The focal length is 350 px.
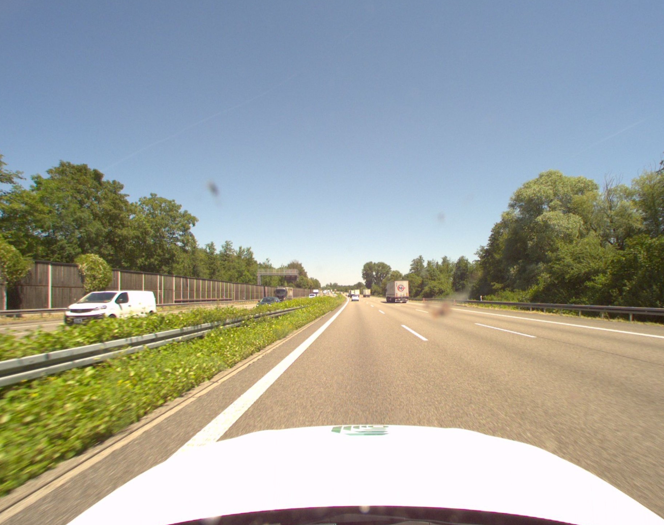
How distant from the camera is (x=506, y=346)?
9.47 meters

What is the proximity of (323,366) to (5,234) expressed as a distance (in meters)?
31.2

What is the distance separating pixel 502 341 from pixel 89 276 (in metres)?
34.4

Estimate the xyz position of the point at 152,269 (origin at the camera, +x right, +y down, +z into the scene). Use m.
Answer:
(-23.50, 1.19, 48.39)

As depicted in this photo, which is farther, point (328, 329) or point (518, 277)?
point (518, 277)

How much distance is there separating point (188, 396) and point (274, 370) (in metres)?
2.01

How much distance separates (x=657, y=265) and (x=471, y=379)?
792 inches

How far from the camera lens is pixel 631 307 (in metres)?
15.9

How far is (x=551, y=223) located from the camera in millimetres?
44878

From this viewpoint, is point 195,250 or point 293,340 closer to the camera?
point 293,340

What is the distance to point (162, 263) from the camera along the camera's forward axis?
52225 mm

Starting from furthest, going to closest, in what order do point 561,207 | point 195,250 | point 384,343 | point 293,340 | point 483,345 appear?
point 195,250 → point 561,207 → point 293,340 → point 384,343 → point 483,345

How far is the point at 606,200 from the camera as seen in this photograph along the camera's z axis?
44387 mm

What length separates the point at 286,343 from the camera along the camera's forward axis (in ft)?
37.7

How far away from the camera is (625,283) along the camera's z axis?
66.4ft

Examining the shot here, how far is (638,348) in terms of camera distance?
8409mm

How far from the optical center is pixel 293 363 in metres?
7.86

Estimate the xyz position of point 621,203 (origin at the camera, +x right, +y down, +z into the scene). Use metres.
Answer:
(35.09, -7.02, 40.98)

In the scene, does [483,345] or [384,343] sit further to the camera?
[384,343]

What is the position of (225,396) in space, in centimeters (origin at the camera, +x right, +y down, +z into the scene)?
(-160, 203, 532)

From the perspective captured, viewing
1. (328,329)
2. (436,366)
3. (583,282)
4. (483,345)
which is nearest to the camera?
(436,366)

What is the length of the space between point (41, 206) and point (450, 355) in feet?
128

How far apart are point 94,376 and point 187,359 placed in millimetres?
1619
